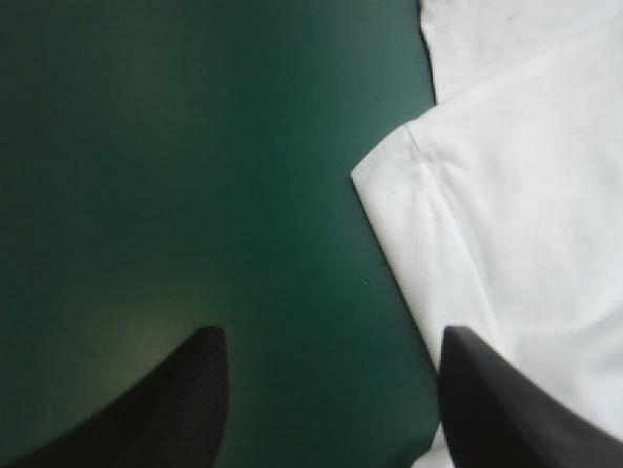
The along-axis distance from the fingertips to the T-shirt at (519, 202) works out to 6 inches.
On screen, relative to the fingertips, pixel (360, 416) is lower.
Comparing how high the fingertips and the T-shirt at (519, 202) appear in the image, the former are lower.
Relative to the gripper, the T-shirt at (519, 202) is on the right.
